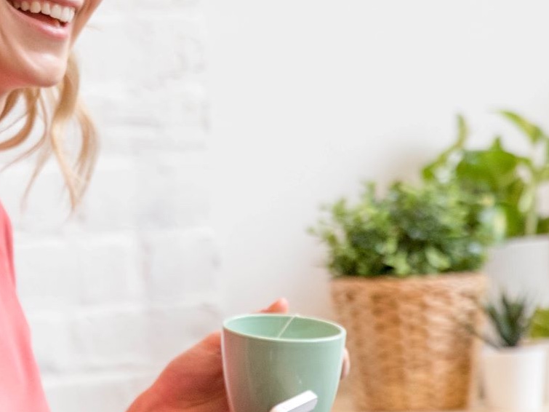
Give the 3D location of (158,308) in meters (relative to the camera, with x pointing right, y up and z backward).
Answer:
(-0.14, -0.12, -1.83)

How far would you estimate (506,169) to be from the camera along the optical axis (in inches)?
81.1

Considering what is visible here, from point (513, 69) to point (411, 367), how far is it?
60cm

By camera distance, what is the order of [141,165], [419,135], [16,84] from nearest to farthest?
[16,84]
[141,165]
[419,135]

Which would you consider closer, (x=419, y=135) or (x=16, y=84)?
(x=16, y=84)

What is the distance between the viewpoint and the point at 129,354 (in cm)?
181

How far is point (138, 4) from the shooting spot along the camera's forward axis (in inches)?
71.5

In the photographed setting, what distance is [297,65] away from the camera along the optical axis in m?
2.12

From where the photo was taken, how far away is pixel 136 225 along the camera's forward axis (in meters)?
1.82

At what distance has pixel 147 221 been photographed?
1.83 meters

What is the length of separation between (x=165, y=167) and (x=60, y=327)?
23cm

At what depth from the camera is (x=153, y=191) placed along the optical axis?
6.00ft

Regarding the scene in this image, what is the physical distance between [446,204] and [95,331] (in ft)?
1.48

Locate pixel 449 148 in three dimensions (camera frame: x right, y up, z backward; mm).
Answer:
(240, 81, -2170)

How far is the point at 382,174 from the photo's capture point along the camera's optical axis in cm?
217

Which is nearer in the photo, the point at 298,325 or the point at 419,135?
the point at 298,325

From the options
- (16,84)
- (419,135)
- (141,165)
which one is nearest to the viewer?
(16,84)

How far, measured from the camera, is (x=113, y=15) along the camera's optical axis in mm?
1798

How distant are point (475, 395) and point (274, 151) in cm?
42

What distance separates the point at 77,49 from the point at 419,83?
0.62 meters

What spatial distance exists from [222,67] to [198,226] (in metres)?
0.31

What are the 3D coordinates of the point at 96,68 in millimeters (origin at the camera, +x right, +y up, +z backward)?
(-211, 163, -1796)
